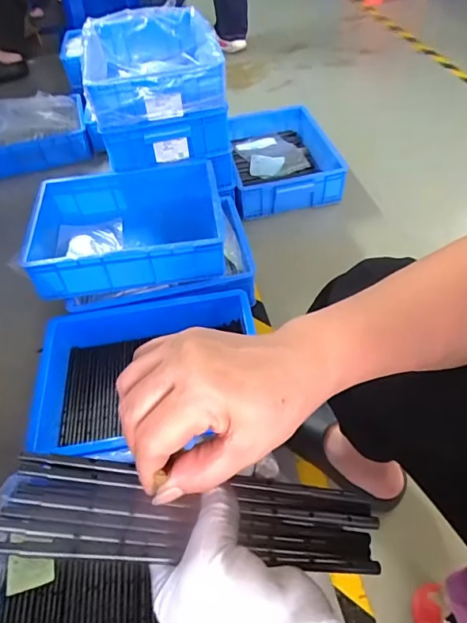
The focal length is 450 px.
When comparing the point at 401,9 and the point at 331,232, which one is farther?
the point at 401,9

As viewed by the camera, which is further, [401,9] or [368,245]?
[401,9]

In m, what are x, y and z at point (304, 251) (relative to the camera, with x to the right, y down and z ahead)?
(0.202, -0.172, 1.289)

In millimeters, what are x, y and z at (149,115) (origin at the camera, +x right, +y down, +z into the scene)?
(-192, -451, 1036)

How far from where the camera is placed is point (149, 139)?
107.9cm

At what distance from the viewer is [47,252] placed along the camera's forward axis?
102.0 centimetres

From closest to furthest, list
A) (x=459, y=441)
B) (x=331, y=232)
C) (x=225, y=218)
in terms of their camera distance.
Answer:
(x=459, y=441)
(x=225, y=218)
(x=331, y=232)

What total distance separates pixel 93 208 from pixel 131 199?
0.325 feet

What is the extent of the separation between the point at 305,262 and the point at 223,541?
1.11 m

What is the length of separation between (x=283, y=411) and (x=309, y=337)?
0.06 meters

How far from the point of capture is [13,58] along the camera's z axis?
2240 mm

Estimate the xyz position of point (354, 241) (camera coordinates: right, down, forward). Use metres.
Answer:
(0.347, -0.201, 1.292)

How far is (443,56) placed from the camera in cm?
191.2

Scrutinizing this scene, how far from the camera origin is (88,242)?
105.9 cm

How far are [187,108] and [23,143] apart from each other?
0.80 metres

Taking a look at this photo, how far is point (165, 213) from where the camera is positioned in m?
1.13

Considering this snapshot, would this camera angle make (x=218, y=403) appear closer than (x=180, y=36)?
Yes

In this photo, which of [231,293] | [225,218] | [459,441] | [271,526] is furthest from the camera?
[225,218]

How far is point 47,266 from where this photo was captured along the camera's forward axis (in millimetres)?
891

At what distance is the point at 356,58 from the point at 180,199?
1.55m

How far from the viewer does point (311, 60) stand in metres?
2.01

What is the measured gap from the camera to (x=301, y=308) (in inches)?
50.88

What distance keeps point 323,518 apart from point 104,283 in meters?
0.76
